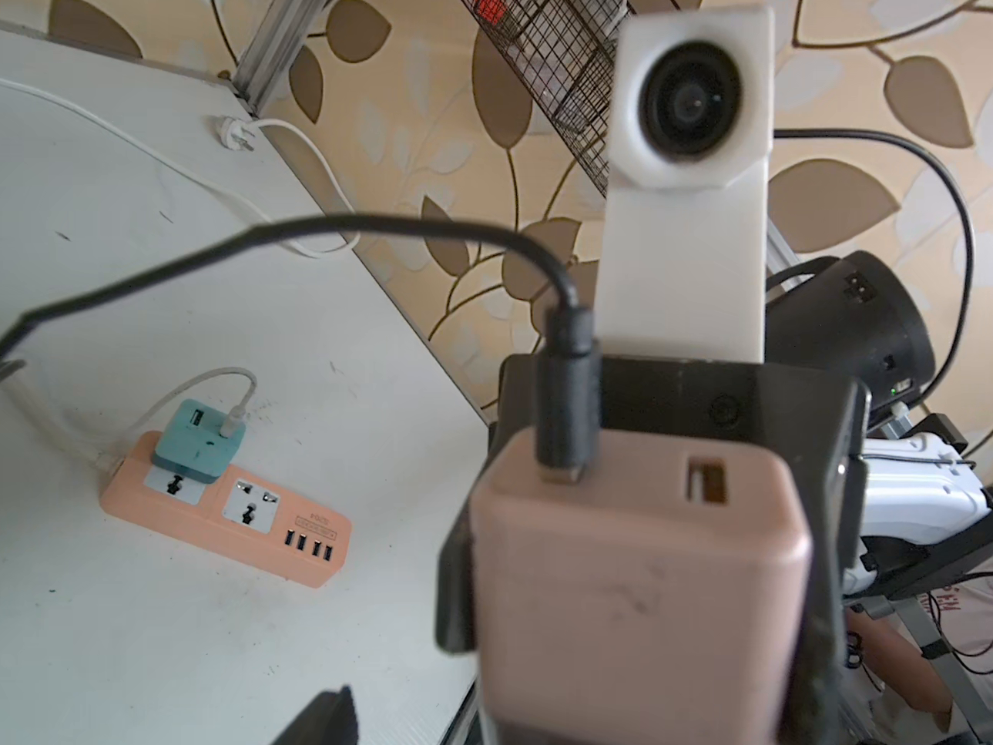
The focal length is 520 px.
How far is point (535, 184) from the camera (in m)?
0.679
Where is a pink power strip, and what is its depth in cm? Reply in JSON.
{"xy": [227, 518], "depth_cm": 36.1}
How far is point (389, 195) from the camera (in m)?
0.747
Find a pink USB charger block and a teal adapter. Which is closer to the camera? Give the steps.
Pink USB charger block: pixel (635, 605), depth ≈ 6.5 cm
Teal adapter: pixel (201, 444), depth ≈ 33.3 cm
Comparison: 6.5 < 33.3
Closer to the camera: pink USB charger block
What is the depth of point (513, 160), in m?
0.678
